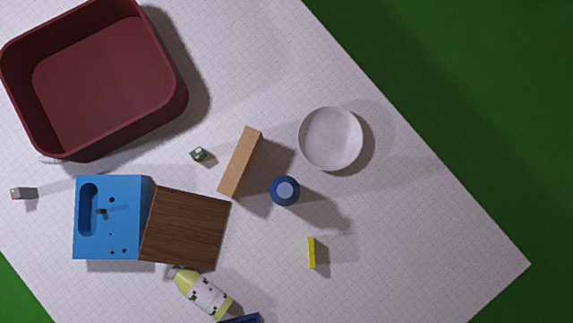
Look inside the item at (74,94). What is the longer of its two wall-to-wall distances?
29 centimetres
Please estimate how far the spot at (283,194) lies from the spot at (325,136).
21 centimetres
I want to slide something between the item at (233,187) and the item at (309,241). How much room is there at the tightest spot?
17 centimetres
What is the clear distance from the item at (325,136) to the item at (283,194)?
5 centimetres
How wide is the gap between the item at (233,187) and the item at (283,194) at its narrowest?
6 centimetres
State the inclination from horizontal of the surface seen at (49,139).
90°
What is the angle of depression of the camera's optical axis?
85°
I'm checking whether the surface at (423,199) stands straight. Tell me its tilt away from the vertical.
90°
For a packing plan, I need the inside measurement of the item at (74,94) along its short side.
25 centimetres
